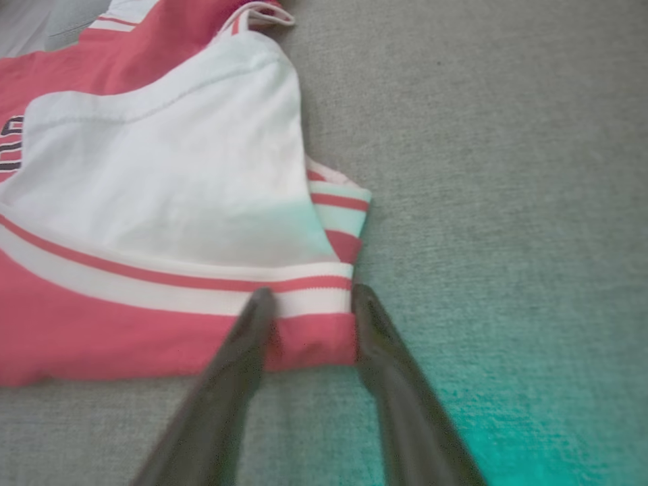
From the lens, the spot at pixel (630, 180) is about 10.5 cm away.
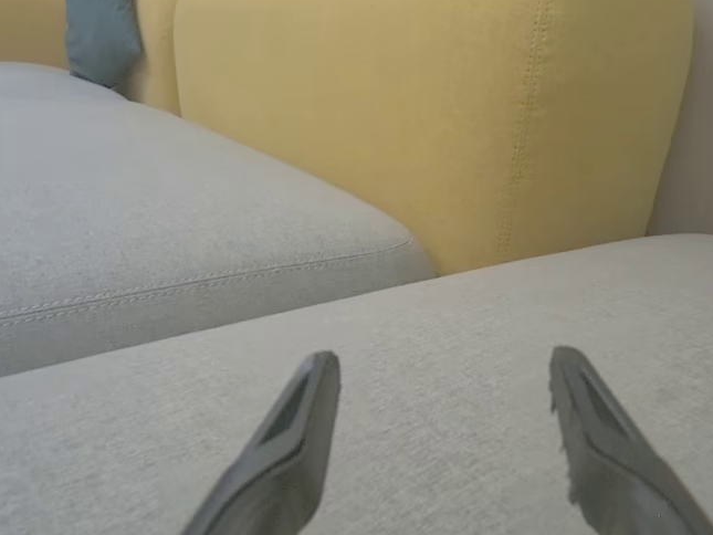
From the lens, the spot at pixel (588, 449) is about 7.1 cm away.
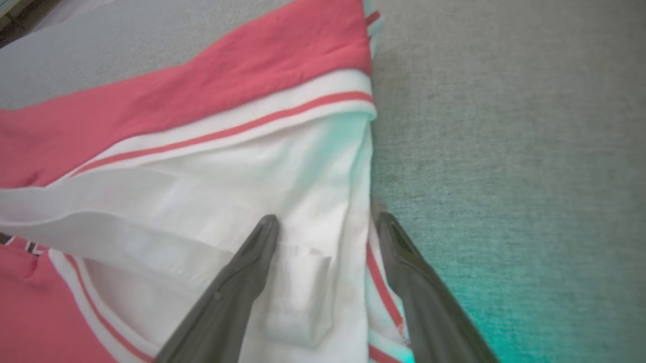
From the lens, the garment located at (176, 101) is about 12.6 cm away.
